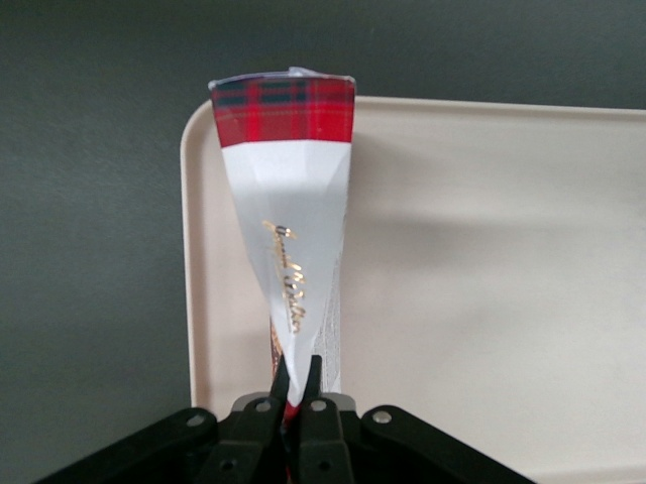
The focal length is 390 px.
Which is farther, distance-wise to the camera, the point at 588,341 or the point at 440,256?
the point at 588,341

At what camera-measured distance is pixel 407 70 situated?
9.53 inches

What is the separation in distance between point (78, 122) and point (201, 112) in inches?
2.72

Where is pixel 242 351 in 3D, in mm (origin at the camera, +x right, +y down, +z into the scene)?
(-53, 66, 248)

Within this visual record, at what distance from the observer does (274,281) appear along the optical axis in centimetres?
12.6

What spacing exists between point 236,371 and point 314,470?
0.583ft

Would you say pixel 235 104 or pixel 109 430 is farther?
pixel 109 430

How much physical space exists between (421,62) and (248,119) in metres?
0.163

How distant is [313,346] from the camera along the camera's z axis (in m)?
0.130

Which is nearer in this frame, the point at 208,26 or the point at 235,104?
the point at 235,104

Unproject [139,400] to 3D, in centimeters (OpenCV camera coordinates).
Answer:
(-11.8, 9.7, 24.6)

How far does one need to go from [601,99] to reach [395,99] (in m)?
0.145

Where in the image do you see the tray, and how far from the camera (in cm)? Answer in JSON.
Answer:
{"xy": [485, 253], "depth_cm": 26.3}

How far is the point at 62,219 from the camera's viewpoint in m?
0.226

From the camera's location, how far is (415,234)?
0.255 m

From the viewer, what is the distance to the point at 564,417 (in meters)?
0.290

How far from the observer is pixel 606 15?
0.255m

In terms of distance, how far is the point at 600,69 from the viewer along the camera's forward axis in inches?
10.24

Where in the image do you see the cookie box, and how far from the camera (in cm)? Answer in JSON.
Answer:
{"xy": [287, 202], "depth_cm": 12.5}
